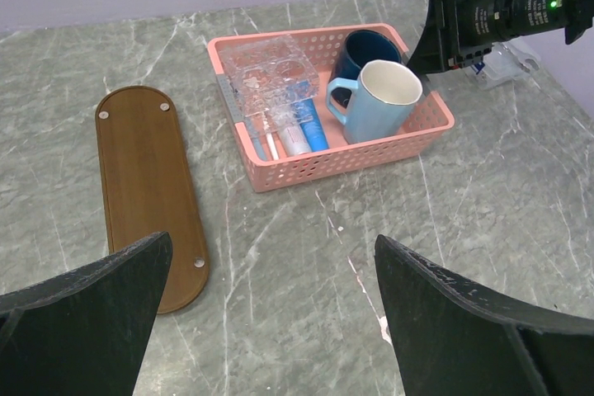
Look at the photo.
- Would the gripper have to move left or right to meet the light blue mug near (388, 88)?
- Easy: right.
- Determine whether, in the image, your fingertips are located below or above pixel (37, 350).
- The fingertips appear above pixel (37, 350) in the image.
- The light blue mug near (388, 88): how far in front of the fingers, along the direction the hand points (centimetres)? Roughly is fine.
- About 35 cm along the axis.
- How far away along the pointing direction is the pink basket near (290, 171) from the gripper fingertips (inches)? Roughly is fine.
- That'd be 9 in.
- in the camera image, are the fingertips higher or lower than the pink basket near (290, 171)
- The fingertips are lower in the camera image.
